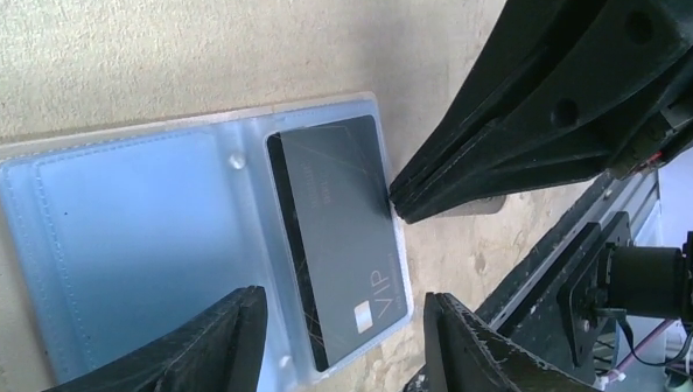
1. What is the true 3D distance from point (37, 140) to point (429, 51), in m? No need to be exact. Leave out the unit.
0.19
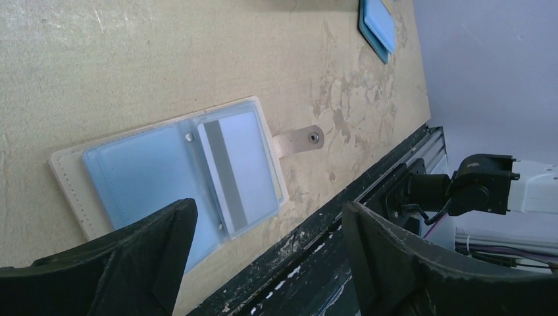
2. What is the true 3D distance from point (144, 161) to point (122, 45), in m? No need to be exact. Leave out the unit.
0.07
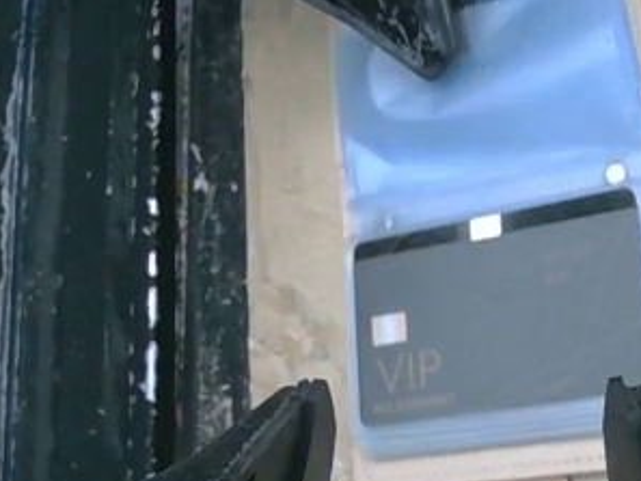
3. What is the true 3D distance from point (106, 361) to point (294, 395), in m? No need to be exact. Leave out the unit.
0.21
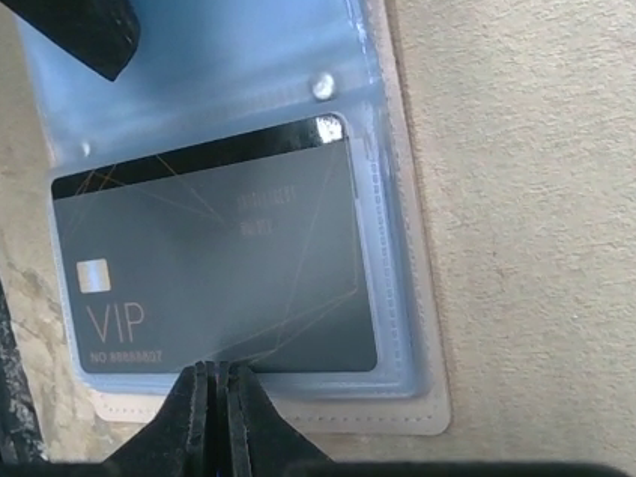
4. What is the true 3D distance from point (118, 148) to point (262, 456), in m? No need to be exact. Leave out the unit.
0.10
